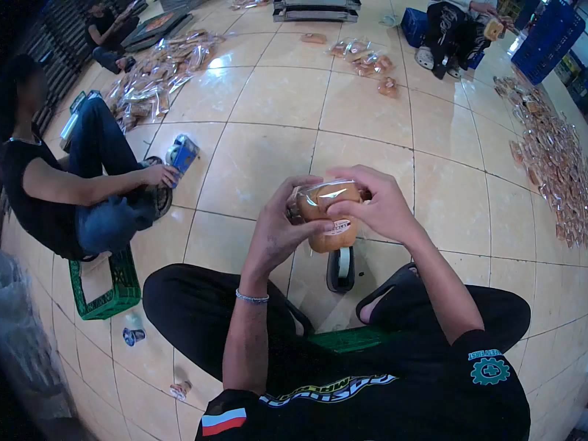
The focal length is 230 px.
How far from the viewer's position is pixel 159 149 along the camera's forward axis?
882mm

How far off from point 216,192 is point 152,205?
256 mm

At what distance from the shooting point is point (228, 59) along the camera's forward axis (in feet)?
3.341

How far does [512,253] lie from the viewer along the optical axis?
65.3cm

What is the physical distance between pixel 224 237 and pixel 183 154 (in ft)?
1.202

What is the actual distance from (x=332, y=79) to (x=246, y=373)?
1.121m

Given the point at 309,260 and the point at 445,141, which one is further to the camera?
the point at 445,141

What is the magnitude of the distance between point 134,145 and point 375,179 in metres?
1.153

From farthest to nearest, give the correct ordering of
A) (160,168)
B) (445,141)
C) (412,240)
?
(445,141), (160,168), (412,240)

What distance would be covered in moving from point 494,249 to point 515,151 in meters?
0.662

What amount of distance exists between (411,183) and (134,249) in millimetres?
1161

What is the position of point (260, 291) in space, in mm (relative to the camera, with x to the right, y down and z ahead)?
(-48, 98, 302)

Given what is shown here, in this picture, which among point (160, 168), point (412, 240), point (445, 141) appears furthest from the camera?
point (445, 141)

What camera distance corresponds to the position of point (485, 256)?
0.674 meters

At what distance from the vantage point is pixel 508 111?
860mm

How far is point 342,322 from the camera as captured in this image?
0.663 metres

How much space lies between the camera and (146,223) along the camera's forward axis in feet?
2.110

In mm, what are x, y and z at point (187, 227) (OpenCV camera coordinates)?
(-398, 26, 778)

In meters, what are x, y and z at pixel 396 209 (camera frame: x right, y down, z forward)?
(0.140, -0.015, 0.286)

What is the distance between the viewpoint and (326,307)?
0.682 meters

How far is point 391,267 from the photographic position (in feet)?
2.276

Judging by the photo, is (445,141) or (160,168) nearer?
(160,168)
